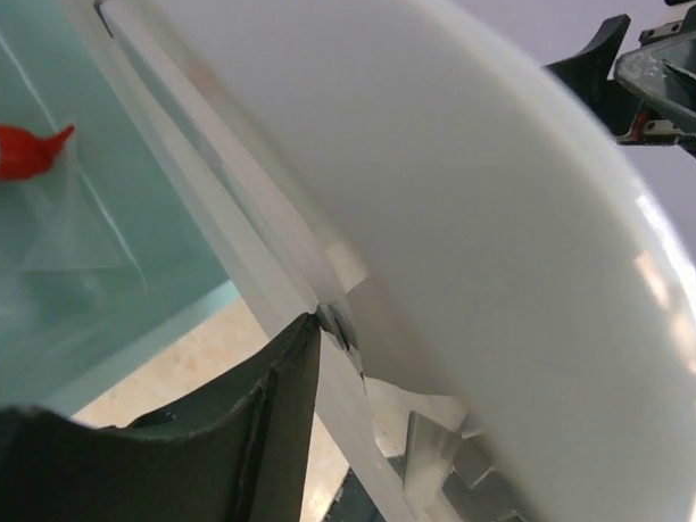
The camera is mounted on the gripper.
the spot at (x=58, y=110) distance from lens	34.3cm.
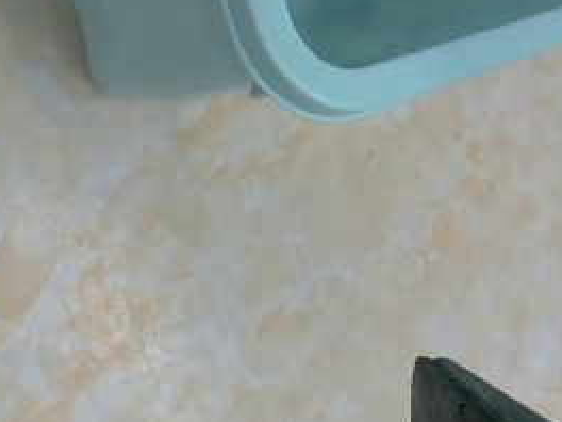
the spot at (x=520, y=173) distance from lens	51.4cm.
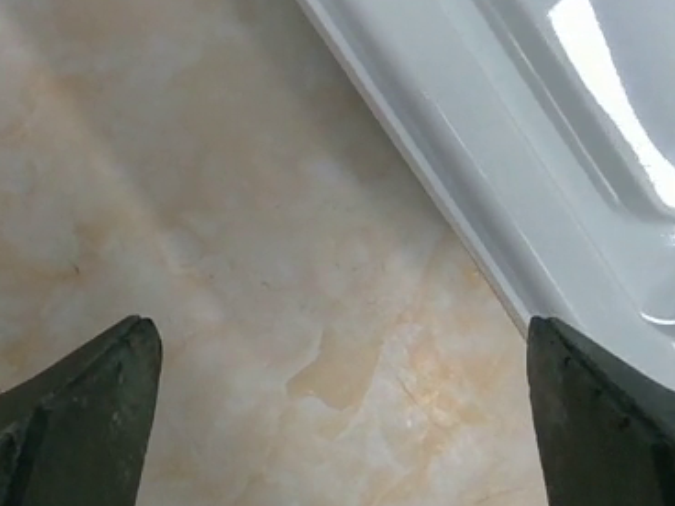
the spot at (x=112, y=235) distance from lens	30.9cm.
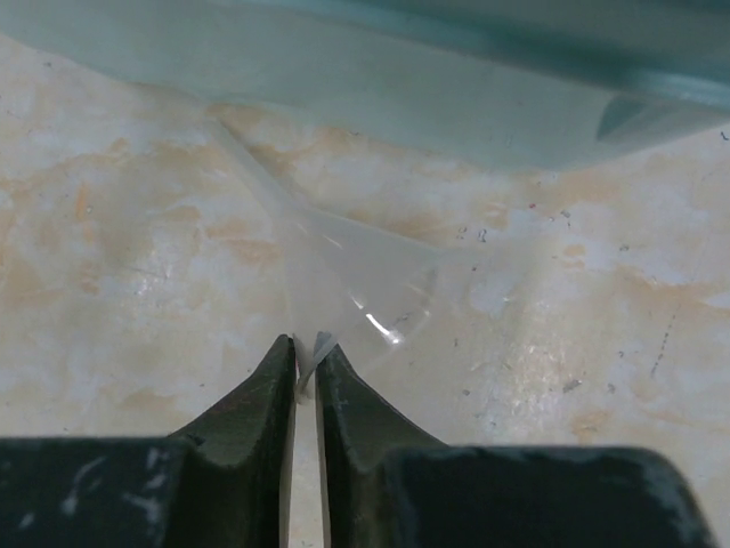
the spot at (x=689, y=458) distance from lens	17.2cm.
